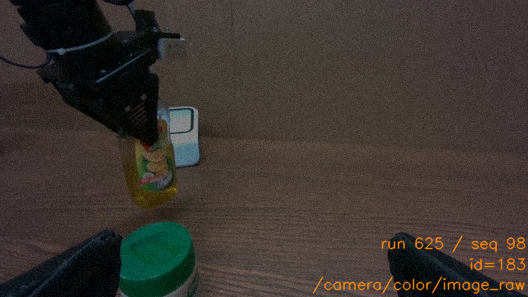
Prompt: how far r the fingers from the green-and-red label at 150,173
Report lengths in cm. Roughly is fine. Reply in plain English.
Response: I'd put it at 27 centimeters.

